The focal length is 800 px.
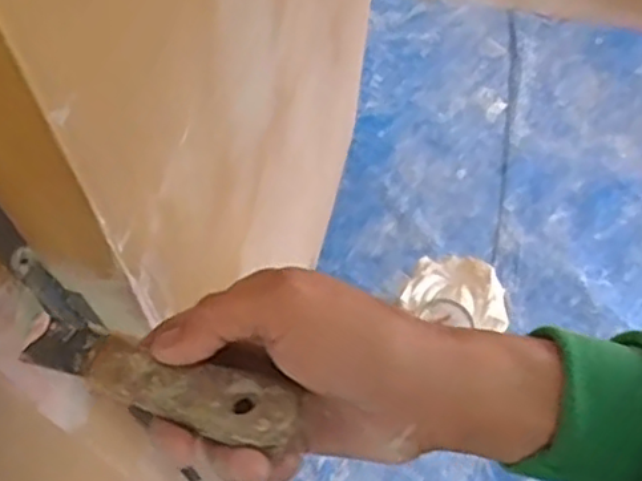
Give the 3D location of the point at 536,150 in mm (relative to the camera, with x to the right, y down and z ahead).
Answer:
(456, -190, 1706)

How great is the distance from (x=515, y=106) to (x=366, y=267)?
508 millimetres

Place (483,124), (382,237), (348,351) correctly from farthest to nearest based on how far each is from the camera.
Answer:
(483,124)
(382,237)
(348,351)

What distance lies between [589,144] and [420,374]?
154.2 cm

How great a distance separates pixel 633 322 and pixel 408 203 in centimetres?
49.1

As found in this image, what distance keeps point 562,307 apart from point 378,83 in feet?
2.037

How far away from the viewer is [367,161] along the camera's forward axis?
5.376 ft

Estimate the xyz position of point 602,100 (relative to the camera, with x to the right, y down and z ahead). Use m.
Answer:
(0.622, -0.310, 1.785)

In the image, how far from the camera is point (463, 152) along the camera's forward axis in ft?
5.571

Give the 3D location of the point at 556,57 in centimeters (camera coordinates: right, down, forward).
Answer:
(53.5, -41.6, 183.3)

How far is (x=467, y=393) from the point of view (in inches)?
12.20

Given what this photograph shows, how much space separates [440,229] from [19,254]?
1314 mm

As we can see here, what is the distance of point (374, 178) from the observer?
1627mm

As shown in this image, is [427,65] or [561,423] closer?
[561,423]

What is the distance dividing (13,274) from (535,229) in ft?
4.564

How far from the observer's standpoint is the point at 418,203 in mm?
1639

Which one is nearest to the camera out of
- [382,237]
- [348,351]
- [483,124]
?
[348,351]

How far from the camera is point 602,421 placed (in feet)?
1.061

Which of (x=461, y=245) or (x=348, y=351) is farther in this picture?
(x=461, y=245)

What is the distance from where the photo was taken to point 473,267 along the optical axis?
1334 millimetres

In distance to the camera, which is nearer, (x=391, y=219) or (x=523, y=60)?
(x=391, y=219)

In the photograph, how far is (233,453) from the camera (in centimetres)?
31.0

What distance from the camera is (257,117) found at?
576 mm
